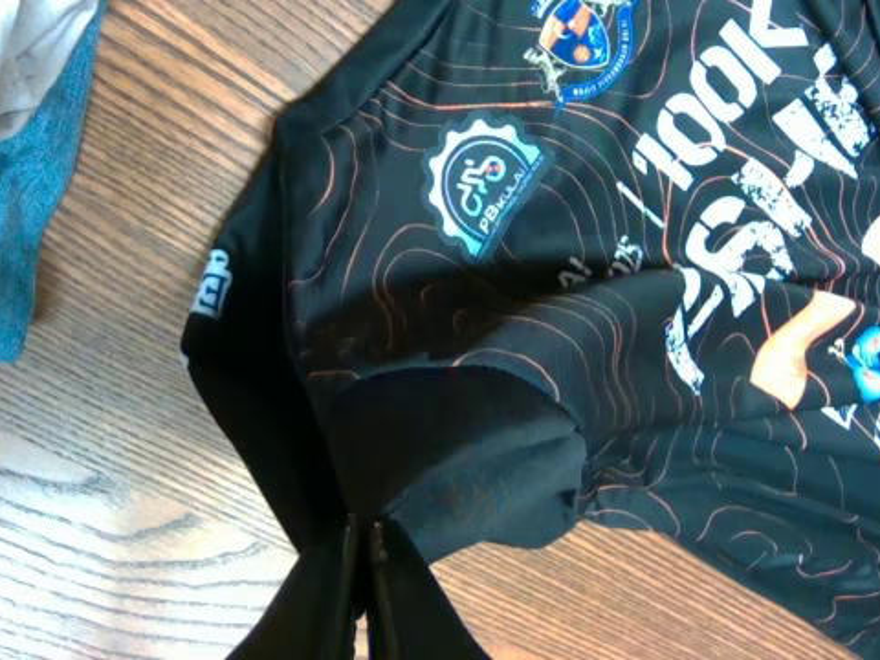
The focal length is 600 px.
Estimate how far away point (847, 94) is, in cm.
26.2
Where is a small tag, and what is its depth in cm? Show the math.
Position in the image: (215, 277)
Edges: (205, 314), (225, 253)
Span in pixels = sqrt((225 - 205)^2 + (314 - 253)^2) = 64 px
True span ≈ 2.4 cm
Distance from the camera = focal length * true span / span in pixels = 600 * 2.4 / 64 = 22.5 cm
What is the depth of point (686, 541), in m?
0.289
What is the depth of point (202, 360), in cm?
22.3
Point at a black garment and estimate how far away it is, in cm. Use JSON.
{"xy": [571, 308], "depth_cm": 23.5}
